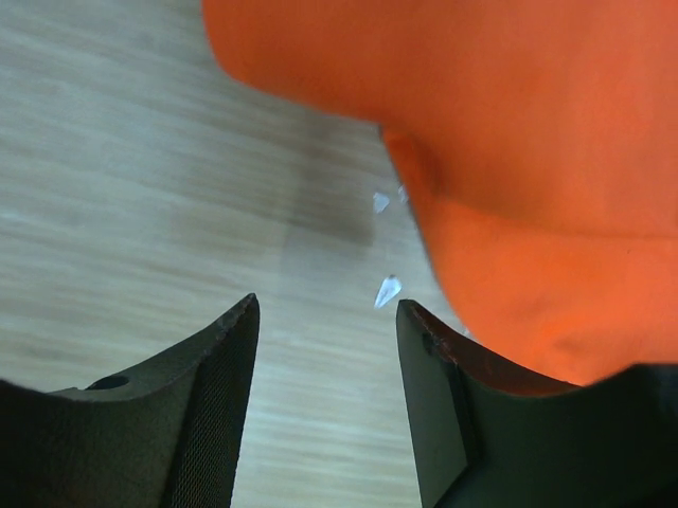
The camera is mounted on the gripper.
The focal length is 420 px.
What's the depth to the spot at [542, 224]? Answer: about 0.173 m
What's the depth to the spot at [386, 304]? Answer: about 0.185 m
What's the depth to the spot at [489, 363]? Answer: about 0.088 m
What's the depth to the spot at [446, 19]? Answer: about 0.137 m
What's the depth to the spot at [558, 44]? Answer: about 0.144 m
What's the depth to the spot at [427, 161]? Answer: about 0.157 m
